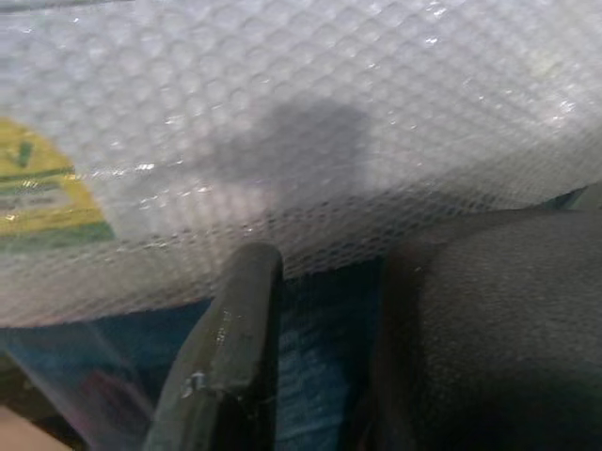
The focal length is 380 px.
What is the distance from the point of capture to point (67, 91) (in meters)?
0.123

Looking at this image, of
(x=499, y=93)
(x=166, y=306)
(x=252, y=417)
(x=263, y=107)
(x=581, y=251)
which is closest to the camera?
(x=252, y=417)

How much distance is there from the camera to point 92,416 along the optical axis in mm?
295

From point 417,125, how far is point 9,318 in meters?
0.228

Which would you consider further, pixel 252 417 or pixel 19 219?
pixel 19 219

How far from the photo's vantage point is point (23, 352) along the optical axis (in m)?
0.232

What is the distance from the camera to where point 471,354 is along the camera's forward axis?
83 millimetres

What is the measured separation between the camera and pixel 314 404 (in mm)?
338

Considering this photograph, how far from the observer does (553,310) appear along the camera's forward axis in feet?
0.299

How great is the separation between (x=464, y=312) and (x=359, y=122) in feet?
0.314

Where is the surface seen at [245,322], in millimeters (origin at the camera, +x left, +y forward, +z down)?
(10, 68, 17)

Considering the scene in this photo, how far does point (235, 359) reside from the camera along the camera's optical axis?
0.205 feet

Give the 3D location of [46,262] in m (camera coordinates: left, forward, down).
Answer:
(0.118, 0.173, 0.017)

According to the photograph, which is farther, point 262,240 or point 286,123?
point 262,240

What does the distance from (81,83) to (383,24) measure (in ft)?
0.345

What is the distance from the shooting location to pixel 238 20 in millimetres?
123

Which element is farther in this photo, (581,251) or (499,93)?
(499,93)

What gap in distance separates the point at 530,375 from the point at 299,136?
116mm

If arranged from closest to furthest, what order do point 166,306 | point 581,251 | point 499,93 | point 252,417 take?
1. point 252,417
2. point 581,251
3. point 499,93
4. point 166,306

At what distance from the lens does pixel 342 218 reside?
0.676 ft

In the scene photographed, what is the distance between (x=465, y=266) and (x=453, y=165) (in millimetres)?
107

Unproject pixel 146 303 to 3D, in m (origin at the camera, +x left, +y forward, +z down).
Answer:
(0.090, 0.216, 0.044)

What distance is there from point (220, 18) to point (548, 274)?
12.4 centimetres
